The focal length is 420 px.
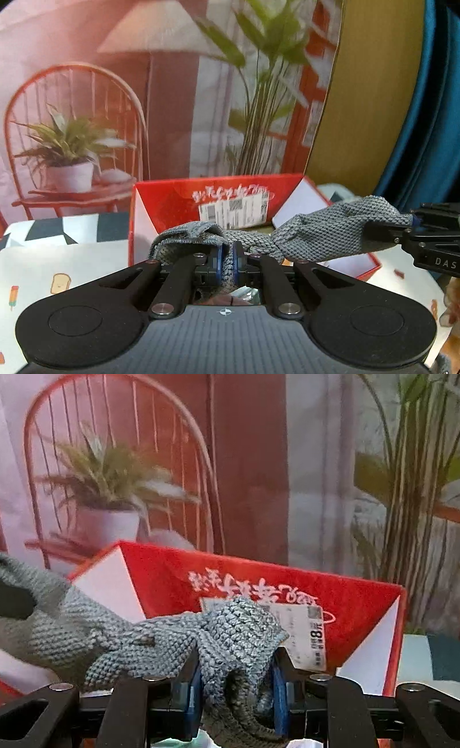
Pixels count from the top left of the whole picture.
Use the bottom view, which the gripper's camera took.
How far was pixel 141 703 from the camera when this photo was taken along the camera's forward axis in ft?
0.273

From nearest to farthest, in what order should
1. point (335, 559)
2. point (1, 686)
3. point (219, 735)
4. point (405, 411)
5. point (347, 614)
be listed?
point (219, 735) → point (1, 686) → point (347, 614) → point (405, 411) → point (335, 559)

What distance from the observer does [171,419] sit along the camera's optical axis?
588mm

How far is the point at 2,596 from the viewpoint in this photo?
0.181m

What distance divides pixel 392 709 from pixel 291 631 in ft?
1.031

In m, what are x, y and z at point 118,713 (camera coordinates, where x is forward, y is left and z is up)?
(0.078, 0.022, -0.030)

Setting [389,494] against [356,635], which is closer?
[356,635]

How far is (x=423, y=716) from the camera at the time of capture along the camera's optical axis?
0.075 m

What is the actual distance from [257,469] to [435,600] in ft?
1.024

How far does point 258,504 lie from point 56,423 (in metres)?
0.381

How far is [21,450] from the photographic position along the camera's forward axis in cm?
73.0

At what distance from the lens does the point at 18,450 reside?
73.3 centimetres

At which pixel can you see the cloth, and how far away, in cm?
(240, 634), 13.1 cm

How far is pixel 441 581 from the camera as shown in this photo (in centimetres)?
53.8

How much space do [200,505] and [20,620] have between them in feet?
1.539

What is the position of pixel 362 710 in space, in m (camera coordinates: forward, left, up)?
(0.080, -0.027, -0.030)

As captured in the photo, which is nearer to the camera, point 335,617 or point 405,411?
point 335,617

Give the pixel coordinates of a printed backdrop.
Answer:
[155,401]

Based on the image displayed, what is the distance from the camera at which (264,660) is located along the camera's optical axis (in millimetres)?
125
